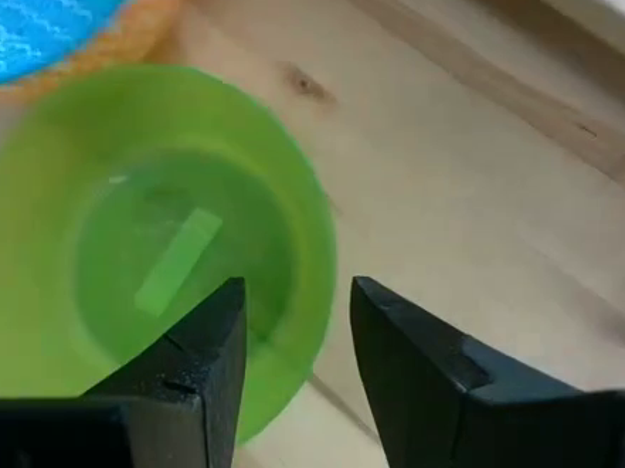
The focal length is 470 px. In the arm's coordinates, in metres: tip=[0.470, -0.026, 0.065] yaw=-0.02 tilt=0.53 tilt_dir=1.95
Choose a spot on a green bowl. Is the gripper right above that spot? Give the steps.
Green bowl: at (148, 254)
Where the gripper would land: (331, 300)
Gap right in the image ~ -0.071 m
Gap up in the image ~ 0.018 m
Image right, in the arm's axes = (cos(yaw), sin(yaw)) = (cos(-0.02), sin(-0.02)) = (1.000, -0.020)
Image up, in the arm's axes = (-sin(yaw), cos(yaw)) = (0.020, 1.000)
Move = gap right * image right + gap up * image up = -0.071 * (1.000, -0.020) + 0.018 * (0.020, 1.000) = (-0.071, 0.019) m
Target = tip + move = (0.470, -0.026) + (-0.071, 0.019) = (0.399, -0.007) m
Distance to move = sqrt((-0.071)**2 + 0.019**2) = 0.073 m
Lined up (within 0.02 m)? 0.073 >= 0.02, so no
